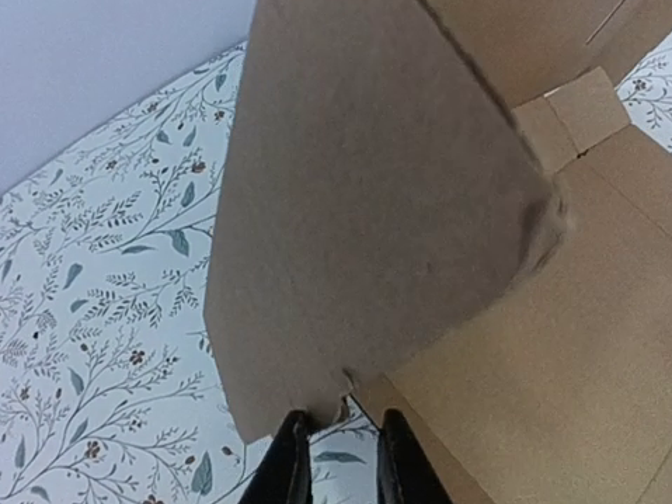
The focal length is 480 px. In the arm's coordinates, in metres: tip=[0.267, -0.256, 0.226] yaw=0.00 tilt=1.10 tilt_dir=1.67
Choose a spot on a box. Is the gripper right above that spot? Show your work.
Box: pixel (549, 336)
Going straight down, the gripper lands at: (411, 477)
Gap right in the image ≈ 0.095 m
Gap up in the image ≈ 0.077 m
Image right, in the arm's axes = (cos(yaw), sin(yaw)) = (cos(0.00), sin(0.00)) = (1.000, 0.000)
Image up, in the arm's axes = (-sin(yaw), cos(yaw)) = (0.000, 1.000)
Move = gap right * image right + gap up * image up = 0.095 * (1.000, 0.000) + 0.077 * (0.000, 1.000) = (0.095, 0.077) m
Target = tip + move = (0.267, -0.256) + (0.095, 0.077) = (0.362, -0.179) m
Length of the move = sqrt(0.095^2 + 0.077^2) = 0.122 m
Lined up (within 0.02 m)? 0.122 >= 0.02, so no
